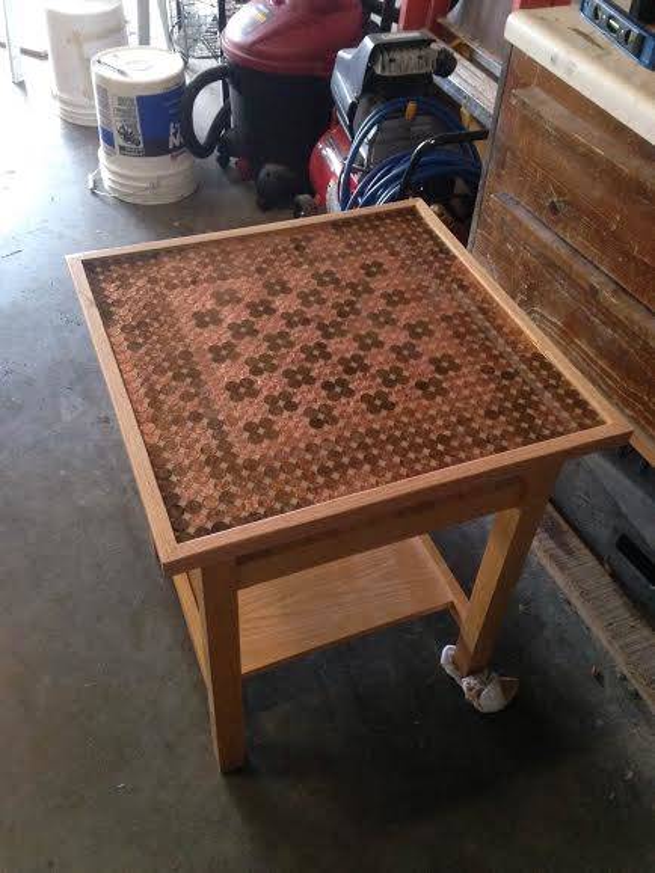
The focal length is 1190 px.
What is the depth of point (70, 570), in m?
2.68
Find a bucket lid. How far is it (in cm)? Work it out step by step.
Location: (138, 65)
Opposite edges: (92, 64), (183, 67)
Size in pixels = sqrt((183 - 92)^2 + (67 - 64)^2) = 91 px
Actual size ≈ 26.6 cm
Distance from the camera = focal length * actual size / size in pixels = 1190 * 26.6 / 91 = 347.8 cm
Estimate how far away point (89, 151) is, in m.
3.93
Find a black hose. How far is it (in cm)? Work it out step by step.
Location: (189, 113)
Opposite edges: (198, 157), (209, 70)
Size in pixels = sqrt((209 - 198)^2 + (157 - 70)^2) = 88 px
Actual size ≈ 26.8 cm
Distance from the camera = focal length * actual size / size in pixels = 1190 * 26.8 / 88 = 362.4 cm
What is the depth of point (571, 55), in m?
2.21
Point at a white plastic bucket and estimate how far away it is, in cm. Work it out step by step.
Location: (141, 125)
Opposite edges: (130, 47), (153, 202)
Size in pixels = sqrt((153 - 130)^2 + (202 - 47)^2) = 157 px
Actual size ≈ 46.5 cm
Distance from the camera = focal length * actual size / size in pixels = 1190 * 46.5 / 157 = 352.5 cm
